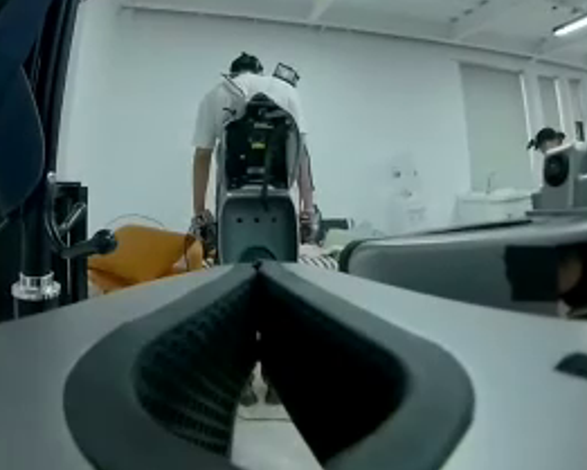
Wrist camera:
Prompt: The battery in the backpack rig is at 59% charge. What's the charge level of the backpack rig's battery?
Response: The backpack rig's battery is at 59% charge.

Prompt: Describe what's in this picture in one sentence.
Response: Beyond a grey and black gripper, a person in a white T-shirt with gear on their back stands in a white-walled room, and another person is partly visible at the right.

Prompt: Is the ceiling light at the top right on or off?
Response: The ceiling light is on.

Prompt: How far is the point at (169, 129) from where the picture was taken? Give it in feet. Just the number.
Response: 8.9

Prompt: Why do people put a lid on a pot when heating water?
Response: A lid traps heat and steam, so the water boils faster.

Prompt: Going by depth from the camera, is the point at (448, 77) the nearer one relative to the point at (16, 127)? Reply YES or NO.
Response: NO

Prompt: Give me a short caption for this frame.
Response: Person wearing a backpack rig

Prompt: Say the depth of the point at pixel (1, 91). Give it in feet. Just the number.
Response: 0.8

